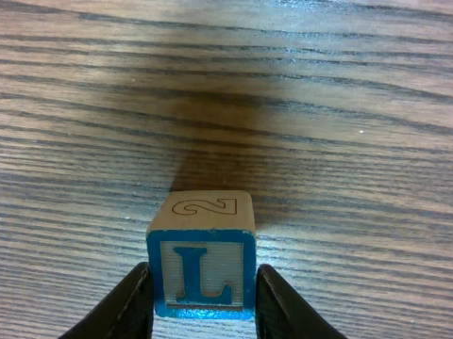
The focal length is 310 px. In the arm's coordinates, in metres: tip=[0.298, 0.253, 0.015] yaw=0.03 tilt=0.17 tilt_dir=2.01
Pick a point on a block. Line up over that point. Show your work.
Block: at (201, 230)
Going straight down, the gripper lands at: (203, 280)
Offset right in the picture: about 0.001 m
Offset up in the picture: about 0.021 m
Picture right, in the arm's axes = (cos(yaw), sin(yaw)) = (cos(0.03), sin(0.03)) = (1.000, 0.030)
Picture up, in the arm's axes = (-sin(yaw), cos(yaw)) = (-0.030, 1.000)
Move = offset right * picture right + offset up * picture up = 0.001 * (1.000, 0.030) + 0.021 * (-0.030, 1.000) = (0.000, 0.021) m
Goal = tip + move = (0.298, 0.253) + (0.000, 0.021) = (0.298, 0.274) m
Distance to move = sqrt(0.000^2 + 0.021^2) = 0.021 m
Lined up before the move (within 0.02 m)? 0.021 >= 0.02, so no
